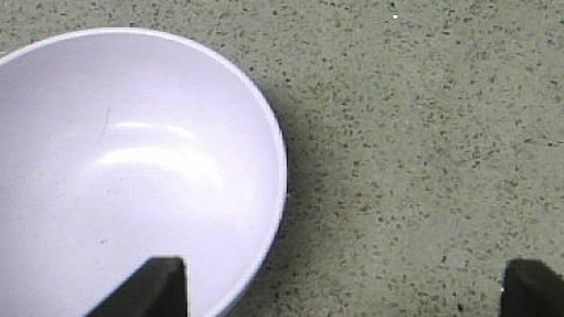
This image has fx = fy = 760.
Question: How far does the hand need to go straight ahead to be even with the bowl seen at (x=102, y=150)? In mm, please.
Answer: 194

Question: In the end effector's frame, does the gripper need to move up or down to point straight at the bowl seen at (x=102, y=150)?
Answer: down

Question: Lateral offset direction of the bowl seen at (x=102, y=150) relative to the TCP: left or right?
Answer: left

